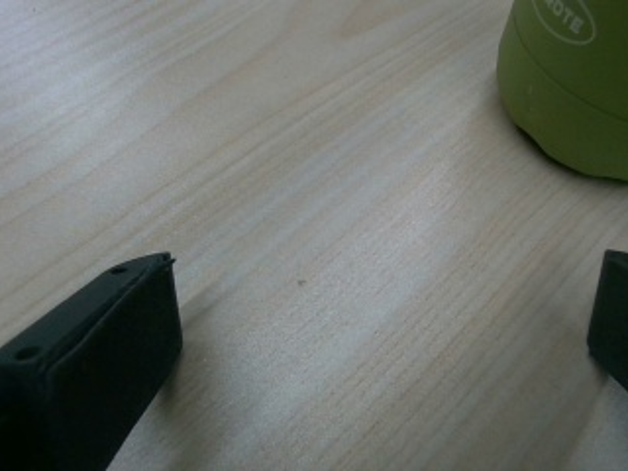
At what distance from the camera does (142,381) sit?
0.241 feet

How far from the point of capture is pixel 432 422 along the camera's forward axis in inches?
3.47

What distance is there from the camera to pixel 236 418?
0.092 metres

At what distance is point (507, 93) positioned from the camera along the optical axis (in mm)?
114

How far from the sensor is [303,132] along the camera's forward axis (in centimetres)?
12.7

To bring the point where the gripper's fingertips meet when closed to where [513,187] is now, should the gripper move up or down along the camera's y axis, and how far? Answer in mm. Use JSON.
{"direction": "up", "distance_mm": 21}

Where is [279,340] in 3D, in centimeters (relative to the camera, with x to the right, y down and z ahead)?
(-0.8, 2.4, 9.9)

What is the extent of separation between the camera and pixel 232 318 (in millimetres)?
102

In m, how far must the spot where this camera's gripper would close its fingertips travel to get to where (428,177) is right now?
0.027

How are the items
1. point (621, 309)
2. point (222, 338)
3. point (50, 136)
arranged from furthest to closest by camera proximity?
point (50, 136)
point (222, 338)
point (621, 309)

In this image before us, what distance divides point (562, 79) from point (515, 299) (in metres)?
0.053

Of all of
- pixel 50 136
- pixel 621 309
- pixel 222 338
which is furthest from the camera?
pixel 50 136

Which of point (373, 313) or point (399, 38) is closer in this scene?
point (373, 313)

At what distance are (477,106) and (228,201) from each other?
3.14 inches

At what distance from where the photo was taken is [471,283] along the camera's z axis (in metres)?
0.102

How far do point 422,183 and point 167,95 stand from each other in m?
0.083

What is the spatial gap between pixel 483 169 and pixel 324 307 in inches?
2.34

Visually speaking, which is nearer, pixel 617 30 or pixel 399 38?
pixel 617 30

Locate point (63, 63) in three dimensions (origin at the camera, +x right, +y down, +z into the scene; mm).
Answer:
(-81, -56, 146)

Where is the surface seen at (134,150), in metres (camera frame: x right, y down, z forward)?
(-0.051, -0.025, 0.127)

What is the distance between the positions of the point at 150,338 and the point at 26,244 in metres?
0.063

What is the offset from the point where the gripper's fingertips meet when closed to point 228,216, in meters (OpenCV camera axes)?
(-0.041, -0.012, 0.003)

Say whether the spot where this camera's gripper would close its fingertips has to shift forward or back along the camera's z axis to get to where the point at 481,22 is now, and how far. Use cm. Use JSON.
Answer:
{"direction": "forward", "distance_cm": 3.2}

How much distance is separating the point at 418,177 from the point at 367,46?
55 mm

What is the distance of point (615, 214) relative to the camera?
0.352 ft

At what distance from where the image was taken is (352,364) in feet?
0.312

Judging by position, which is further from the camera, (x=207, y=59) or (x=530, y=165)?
(x=207, y=59)
